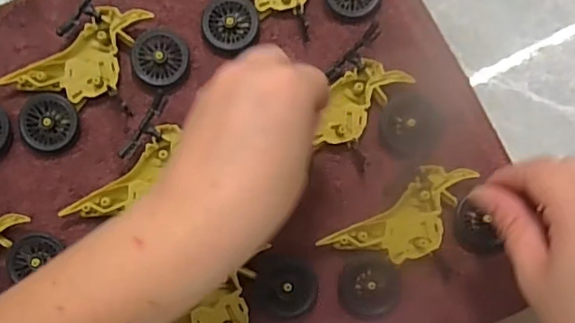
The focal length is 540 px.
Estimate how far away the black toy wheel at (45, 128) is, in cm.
35.2
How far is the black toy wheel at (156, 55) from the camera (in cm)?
35.5
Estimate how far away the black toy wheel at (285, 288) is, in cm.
33.8
